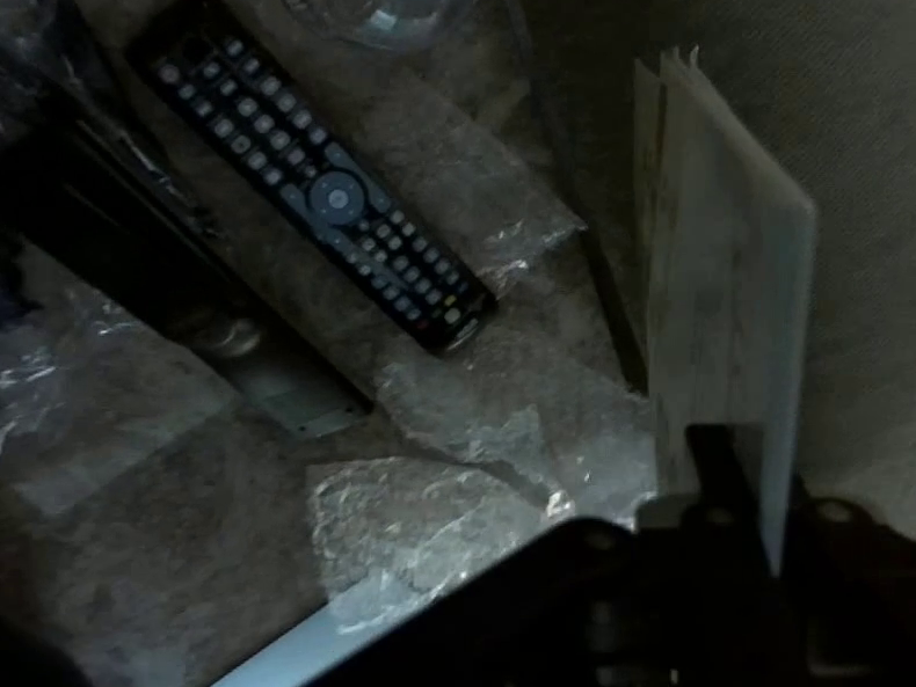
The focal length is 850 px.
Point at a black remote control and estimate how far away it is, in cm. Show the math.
Position in the image: (201, 61)
Edge pixels: (159, 15), (461, 341)
Apparent size = sqrt((461 - 159)^2 + (341 - 15)^2) = 444 px
Real size: about 20.3 cm
Distance from the camera = focal length * real size / apparent size = 850 * 20.3 / 444 = 38.9 cm
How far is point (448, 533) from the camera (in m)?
0.516
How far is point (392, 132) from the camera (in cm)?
42.8
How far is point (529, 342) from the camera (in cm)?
48.7
